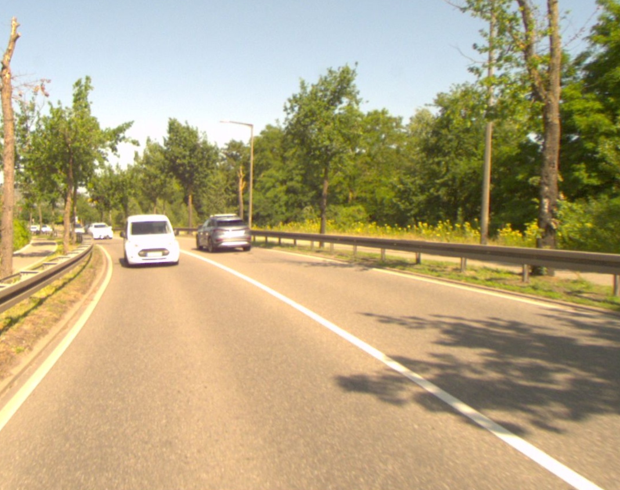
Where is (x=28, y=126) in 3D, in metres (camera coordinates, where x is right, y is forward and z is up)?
(-9.88, 16.69, 4.19)

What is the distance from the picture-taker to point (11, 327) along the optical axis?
6.90m

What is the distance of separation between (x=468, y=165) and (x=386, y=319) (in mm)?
29027

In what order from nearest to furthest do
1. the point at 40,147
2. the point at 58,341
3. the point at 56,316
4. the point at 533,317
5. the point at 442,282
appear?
the point at 58,341 < the point at 56,316 < the point at 533,317 < the point at 442,282 < the point at 40,147

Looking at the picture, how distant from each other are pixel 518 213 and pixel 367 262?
1400 centimetres

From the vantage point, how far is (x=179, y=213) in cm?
7233

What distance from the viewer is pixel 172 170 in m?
43.2

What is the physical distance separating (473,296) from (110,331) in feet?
22.4

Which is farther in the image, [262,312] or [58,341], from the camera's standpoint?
[262,312]

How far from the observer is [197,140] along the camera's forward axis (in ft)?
139

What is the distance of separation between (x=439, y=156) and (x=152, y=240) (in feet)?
82.1

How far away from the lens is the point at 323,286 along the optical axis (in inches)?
497

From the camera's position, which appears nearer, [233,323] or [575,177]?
[233,323]

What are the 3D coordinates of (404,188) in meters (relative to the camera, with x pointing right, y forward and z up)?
(5.86, 38.49, 3.89)

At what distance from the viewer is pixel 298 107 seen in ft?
73.3

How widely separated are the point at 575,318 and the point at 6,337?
8131 mm

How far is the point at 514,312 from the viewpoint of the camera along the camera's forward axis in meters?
9.57

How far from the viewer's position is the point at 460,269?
51.8 ft

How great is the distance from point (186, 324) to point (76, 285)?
16.9ft

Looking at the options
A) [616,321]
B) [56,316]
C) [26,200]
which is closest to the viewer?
[56,316]

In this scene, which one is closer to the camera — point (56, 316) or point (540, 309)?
point (56, 316)

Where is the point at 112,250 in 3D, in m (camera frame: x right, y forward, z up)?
(-11.17, 27.97, -0.31)

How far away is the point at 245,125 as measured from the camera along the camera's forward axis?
4054 cm
